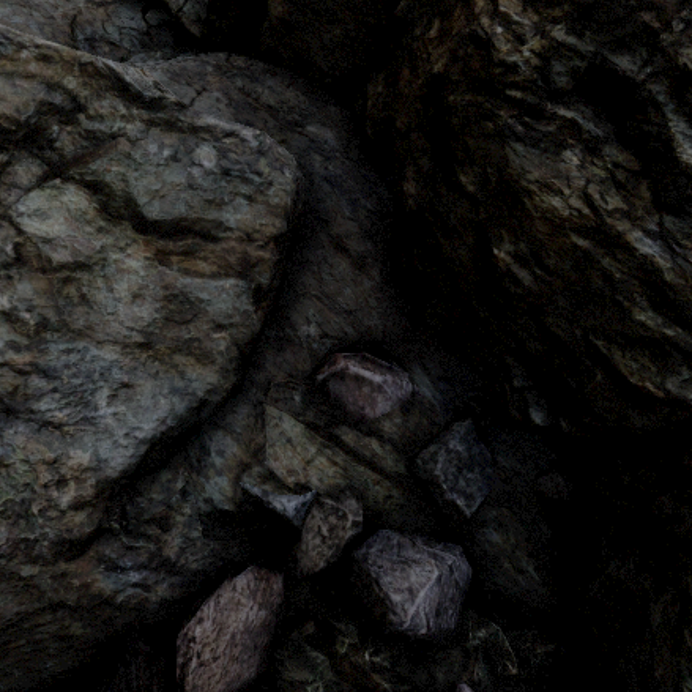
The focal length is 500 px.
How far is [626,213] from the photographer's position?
8.93ft

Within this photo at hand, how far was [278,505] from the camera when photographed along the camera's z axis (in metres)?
3.23

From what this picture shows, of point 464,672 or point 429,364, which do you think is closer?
point 464,672

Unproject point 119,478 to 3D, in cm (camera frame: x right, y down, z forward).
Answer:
(-132, 76, 290)

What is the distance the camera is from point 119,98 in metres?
2.83

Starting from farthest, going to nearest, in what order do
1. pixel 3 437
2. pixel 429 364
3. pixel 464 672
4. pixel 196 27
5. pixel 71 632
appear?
pixel 196 27 > pixel 429 364 > pixel 464 672 > pixel 71 632 > pixel 3 437

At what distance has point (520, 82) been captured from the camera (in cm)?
269

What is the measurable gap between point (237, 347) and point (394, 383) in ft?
3.71

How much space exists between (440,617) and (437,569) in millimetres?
259

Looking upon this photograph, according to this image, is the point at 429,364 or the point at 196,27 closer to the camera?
the point at 429,364

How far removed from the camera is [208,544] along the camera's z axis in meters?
3.17

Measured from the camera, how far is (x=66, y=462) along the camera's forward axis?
8.91 feet

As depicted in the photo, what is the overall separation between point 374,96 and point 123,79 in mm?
2102

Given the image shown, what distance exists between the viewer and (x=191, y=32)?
17.4 ft

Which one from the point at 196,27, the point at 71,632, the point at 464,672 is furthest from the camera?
the point at 196,27

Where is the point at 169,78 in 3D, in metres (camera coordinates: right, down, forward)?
(-1.69, -2.55, 4.59)

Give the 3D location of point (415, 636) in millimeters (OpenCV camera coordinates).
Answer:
(389, 1656, 3013)

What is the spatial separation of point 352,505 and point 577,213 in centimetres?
217

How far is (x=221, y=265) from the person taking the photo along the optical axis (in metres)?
3.29

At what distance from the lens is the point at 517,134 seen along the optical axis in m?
2.81

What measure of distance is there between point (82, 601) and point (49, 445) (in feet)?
2.97

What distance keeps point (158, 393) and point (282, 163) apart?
183cm

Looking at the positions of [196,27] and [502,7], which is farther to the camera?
[196,27]
